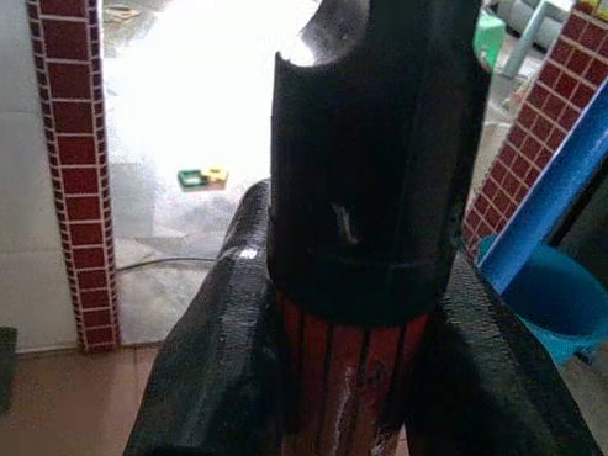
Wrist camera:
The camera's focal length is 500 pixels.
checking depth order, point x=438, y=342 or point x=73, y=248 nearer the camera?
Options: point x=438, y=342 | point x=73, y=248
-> point x=438, y=342
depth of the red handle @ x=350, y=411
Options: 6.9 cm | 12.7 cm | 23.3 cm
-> 6.9 cm
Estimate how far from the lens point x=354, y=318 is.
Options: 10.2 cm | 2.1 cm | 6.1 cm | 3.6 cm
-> 6.1 cm
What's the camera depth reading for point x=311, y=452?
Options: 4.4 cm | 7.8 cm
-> 7.8 cm
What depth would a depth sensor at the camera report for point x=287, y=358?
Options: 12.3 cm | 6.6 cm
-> 6.6 cm
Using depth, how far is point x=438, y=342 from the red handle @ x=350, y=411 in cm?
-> 1.6 cm
